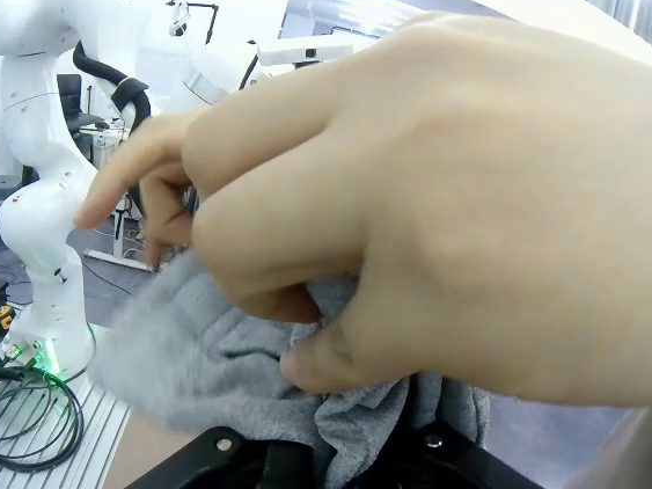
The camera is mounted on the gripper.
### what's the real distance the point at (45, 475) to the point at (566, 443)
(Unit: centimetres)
Approximately 237.2 cm

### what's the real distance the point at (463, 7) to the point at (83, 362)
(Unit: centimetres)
Approximately 439.4 cm

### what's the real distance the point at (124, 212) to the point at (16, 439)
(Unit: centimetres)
Approximately 195.4 cm

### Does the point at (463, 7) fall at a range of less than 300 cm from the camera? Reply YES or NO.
NO

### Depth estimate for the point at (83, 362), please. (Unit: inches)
Approximately 29.1 in

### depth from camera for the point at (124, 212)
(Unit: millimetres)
Approximately 2299 mm

